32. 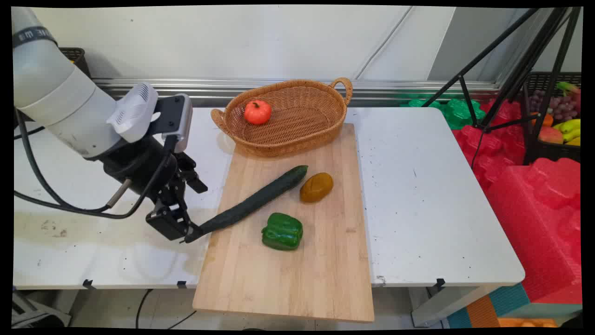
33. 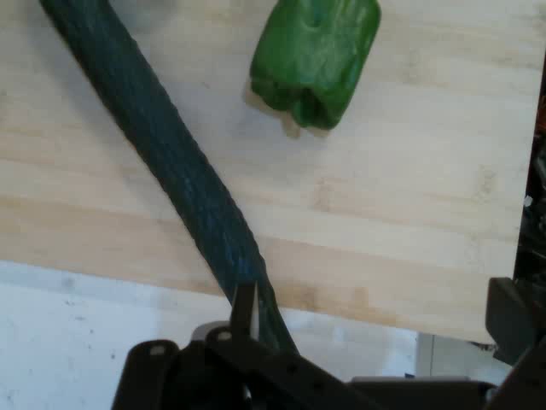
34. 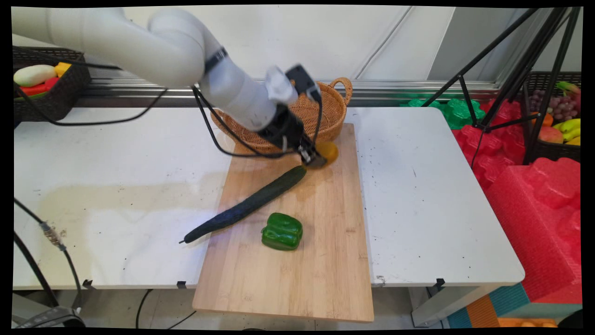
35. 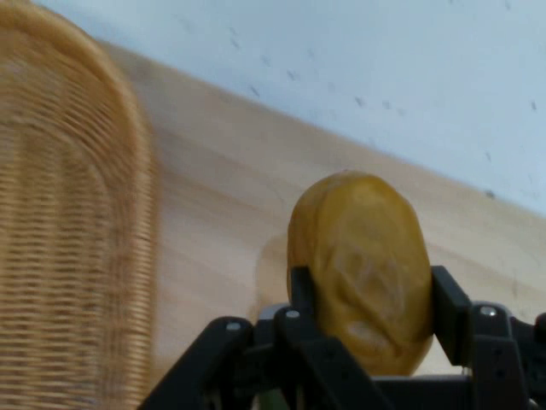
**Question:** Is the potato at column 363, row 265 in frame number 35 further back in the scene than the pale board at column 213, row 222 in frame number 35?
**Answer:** No

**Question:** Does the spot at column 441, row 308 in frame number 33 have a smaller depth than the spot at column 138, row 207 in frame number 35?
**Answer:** No

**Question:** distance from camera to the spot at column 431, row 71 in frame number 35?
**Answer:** About 37.8 centimeters

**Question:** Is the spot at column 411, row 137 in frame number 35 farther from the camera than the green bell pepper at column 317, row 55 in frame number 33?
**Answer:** Yes

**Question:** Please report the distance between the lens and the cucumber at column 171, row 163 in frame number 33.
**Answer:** About 33.9 centimeters

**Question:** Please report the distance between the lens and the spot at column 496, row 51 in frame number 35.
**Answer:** About 37.8 centimeters

